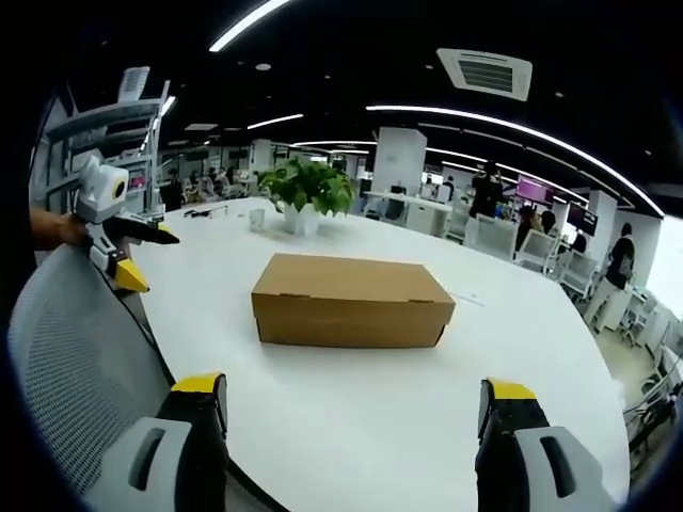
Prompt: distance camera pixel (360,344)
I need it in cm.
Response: The camera is 33.5 cm from pixel (360,344).

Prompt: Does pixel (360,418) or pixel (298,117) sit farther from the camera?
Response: Pixel (298,117) is deeper.

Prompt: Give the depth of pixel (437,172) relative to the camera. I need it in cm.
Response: Maybe 558.7 cm.

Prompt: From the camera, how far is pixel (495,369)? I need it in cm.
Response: It's about 30.5 cm away.

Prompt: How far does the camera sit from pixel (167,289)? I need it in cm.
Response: 39.5 cm, roughly.

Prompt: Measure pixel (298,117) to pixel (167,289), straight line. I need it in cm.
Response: Roughly 565.0 cm.

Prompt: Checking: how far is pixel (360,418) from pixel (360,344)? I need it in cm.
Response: I get 12.6 cm.

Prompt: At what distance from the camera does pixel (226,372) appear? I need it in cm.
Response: It's 25.3 cm away.

